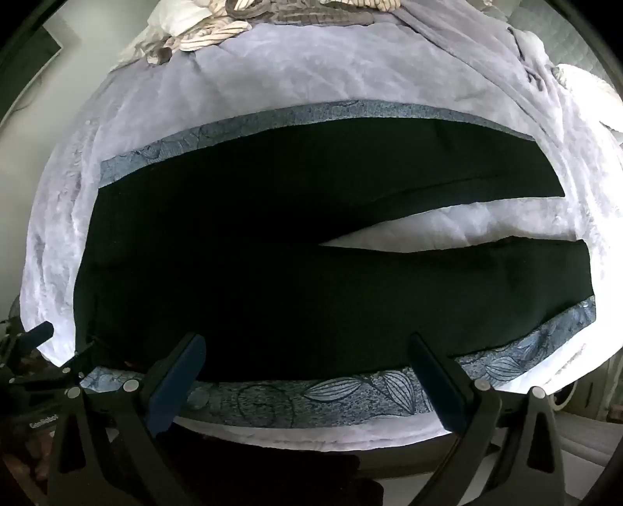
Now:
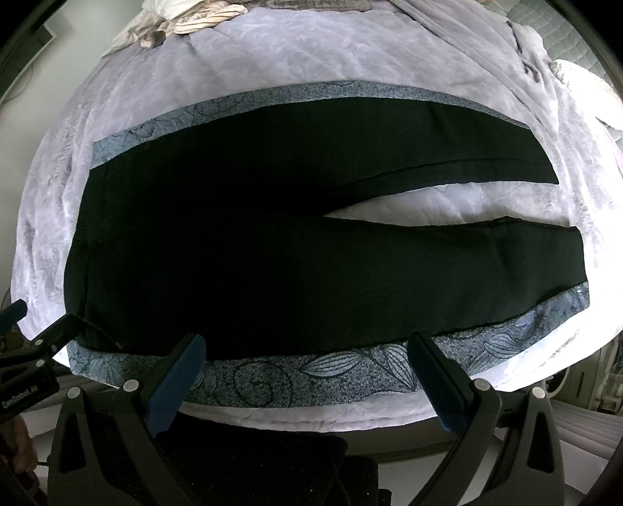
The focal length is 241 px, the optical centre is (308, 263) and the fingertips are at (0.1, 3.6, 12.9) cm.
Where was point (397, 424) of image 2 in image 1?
[397, 444]
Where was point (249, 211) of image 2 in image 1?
[256, 238]
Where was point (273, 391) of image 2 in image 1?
[276, 413]
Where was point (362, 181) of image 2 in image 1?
[368, 204]
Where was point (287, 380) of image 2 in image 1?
[289, 403]
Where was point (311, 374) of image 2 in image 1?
[312, 398]
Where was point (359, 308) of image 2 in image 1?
[359, 336]
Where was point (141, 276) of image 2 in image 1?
[149, 299]
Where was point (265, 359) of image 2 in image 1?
[268, 383]
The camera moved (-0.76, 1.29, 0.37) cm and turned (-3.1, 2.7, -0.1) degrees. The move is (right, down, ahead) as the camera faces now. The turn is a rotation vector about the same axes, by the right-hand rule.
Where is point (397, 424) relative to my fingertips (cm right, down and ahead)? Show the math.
Same point in image 1: (397, 444)
Lens distortion: too large to triangulate
Depth ≈ 18.4 cm
Right of the camera ≈ 8.7 cm
Down from the camera ≈ 15.6 cm
Offset = (right, down, depth) - fingertips = (8.7, 15.6, 18.4) - (0.1, 3.6, 12.9) = (8.6, 12.0, 5.5) cm
Between the fingers? no
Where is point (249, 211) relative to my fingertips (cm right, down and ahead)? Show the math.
Same point in image 1: (256, 238)
Lens distortion: too large to triangulate
Depth ≈ 22.0 cm
Right of the camera ≈ -5.5 cm
Down from the camera ≈ -4.9 cm
Offset = (right, down, depth) - fingertips = (-5.5, -4.9, 22.0) - (0.1, 3.6, 12.9) = (-5.6, -8.5, 9.1) cm
Between the fingers? no
